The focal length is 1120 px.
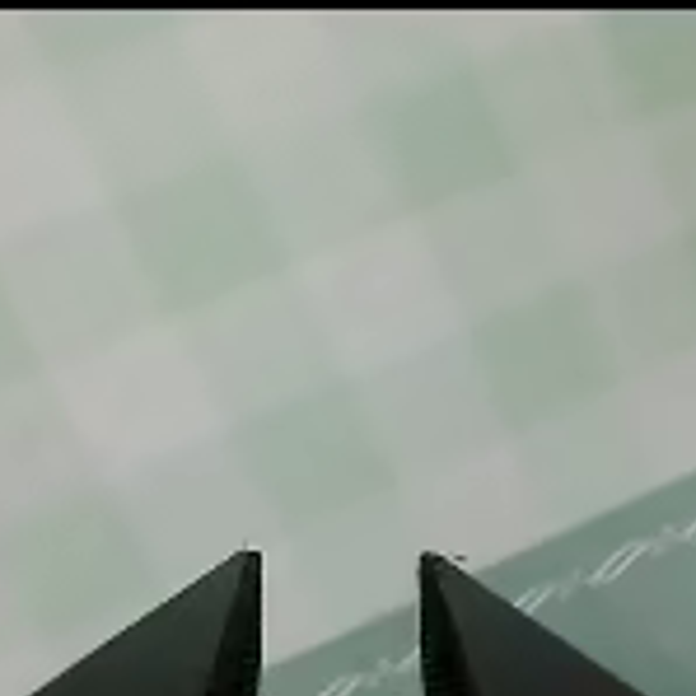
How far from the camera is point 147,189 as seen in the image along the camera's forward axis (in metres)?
0.317

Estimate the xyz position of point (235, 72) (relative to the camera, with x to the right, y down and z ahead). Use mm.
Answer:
(-31, -77, 321)

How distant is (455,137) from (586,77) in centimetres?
4.5

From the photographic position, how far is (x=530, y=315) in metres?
0.344

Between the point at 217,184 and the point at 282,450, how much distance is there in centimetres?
7.9

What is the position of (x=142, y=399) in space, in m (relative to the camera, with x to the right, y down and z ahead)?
(-0.059, 0.015, 0.321)

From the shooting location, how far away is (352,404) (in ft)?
1.097

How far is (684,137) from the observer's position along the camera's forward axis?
35.1cm

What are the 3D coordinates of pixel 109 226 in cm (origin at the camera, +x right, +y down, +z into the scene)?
(-6.6, -3.4, 31.5)

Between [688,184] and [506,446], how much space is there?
0.327 ft

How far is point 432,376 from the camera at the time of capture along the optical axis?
339mm

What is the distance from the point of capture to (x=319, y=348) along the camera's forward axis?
0.331m

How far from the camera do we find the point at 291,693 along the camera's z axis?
34.1 centimetres

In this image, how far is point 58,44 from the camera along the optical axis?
1.015 ft

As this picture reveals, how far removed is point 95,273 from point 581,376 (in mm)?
150

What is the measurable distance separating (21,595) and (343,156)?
6.21 inches

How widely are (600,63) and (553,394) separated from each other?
10.1 centimetres

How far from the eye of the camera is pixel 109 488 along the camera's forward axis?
32.2 centimetres
